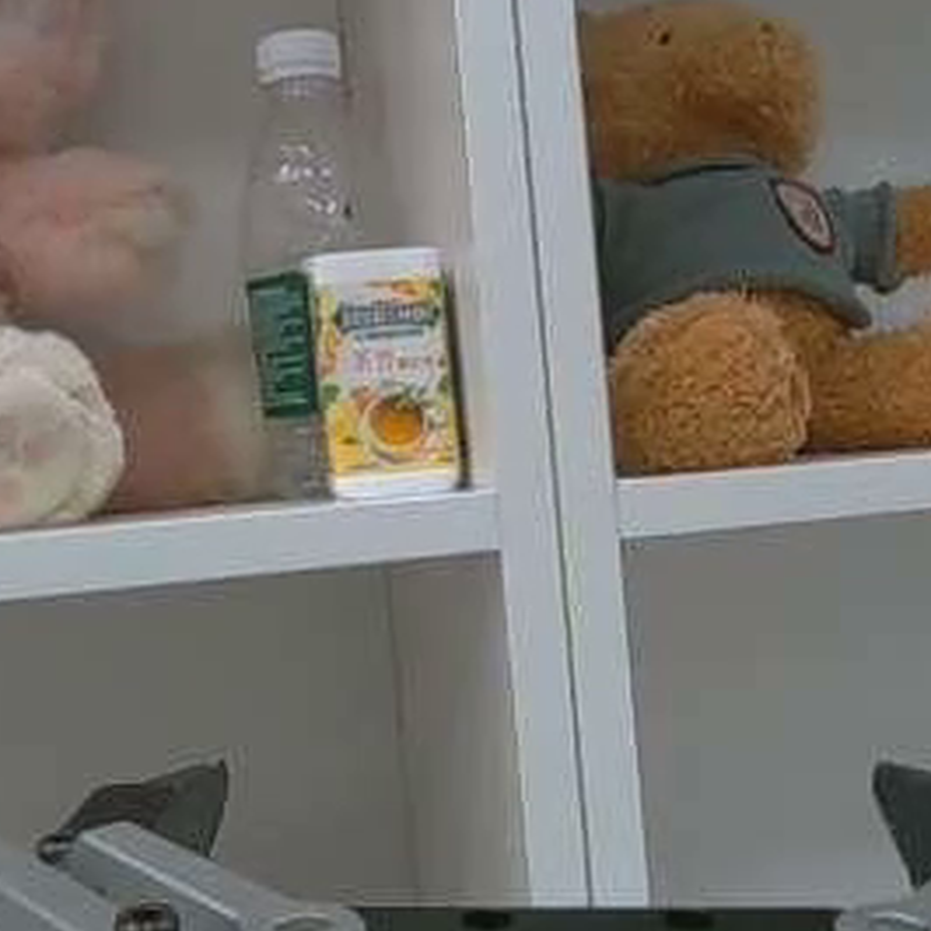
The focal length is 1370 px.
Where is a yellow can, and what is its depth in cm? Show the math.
Pixel: (376, 299)
Endpoints: (321, 379), (453, 365)
Size in the image = sqrt((453 - 321)^2 + (379 - 365)^2) = 133 px
Actual size: about 4.2 cm
Distance = focal length * actual size / size in the image = 1370 * 4.2 / 133 = 43.3 cm
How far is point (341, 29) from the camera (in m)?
0.636
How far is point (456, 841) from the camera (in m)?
0.531
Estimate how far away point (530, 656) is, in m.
0.415
